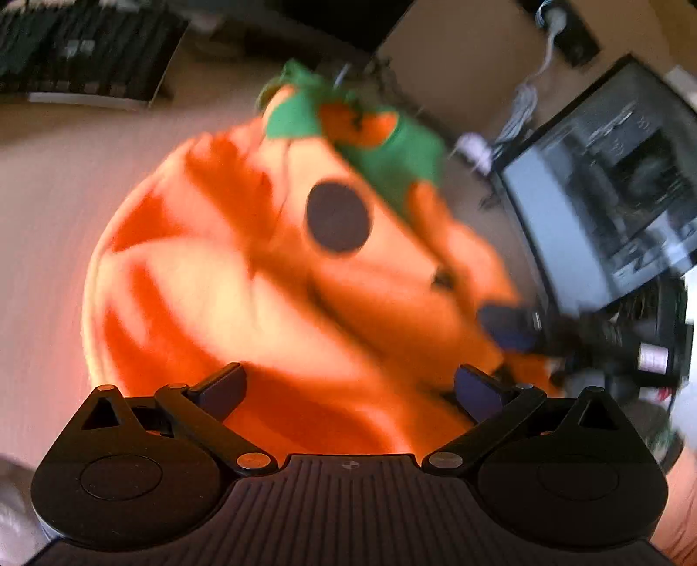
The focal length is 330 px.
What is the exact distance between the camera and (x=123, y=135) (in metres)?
0.20

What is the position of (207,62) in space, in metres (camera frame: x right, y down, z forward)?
(-0.167, -0.279, 0.297)

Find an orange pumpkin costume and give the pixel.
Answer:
(244, 304)

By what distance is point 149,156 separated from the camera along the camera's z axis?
0.20 metres

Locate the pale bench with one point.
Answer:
(52, 183)

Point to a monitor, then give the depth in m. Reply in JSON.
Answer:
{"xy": [610, 196], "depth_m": 0.350}

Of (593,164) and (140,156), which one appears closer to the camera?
(140,156)

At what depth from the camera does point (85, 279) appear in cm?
14.5

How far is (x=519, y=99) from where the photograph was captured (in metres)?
0.47

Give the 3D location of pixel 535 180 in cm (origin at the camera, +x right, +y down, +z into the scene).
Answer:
(33.6, -19.7, 48.2)

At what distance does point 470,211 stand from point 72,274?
47.9 cm

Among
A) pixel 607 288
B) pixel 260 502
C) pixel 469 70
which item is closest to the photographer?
pixel 260 502

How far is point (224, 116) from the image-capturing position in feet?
0.88

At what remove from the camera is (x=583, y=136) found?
1.284 feet

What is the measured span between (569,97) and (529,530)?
0.73 m

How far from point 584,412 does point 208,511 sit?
92mm

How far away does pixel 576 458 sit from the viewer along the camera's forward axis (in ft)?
0.17

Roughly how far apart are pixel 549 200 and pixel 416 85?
298 mm

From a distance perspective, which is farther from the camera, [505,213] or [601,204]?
[505,213]

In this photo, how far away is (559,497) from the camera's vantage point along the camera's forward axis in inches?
1.65

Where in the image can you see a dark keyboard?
(82, 47)
